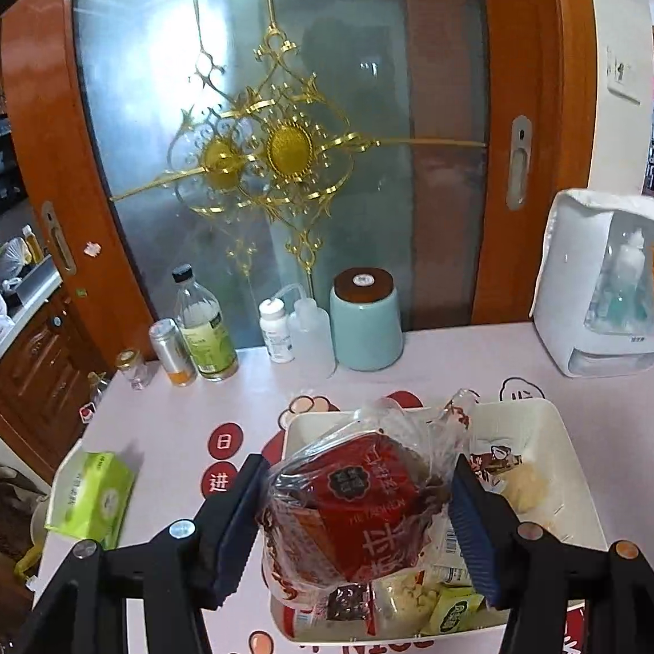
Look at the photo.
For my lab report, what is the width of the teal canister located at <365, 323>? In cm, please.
10.2 cm
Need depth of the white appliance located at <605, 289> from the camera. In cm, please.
39.8 cm
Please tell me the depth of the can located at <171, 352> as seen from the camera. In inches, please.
20.2 in
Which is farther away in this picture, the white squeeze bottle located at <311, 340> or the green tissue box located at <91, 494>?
the white squeeze bottle
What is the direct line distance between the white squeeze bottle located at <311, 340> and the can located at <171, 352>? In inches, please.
9.1 in
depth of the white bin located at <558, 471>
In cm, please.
34.1 cm
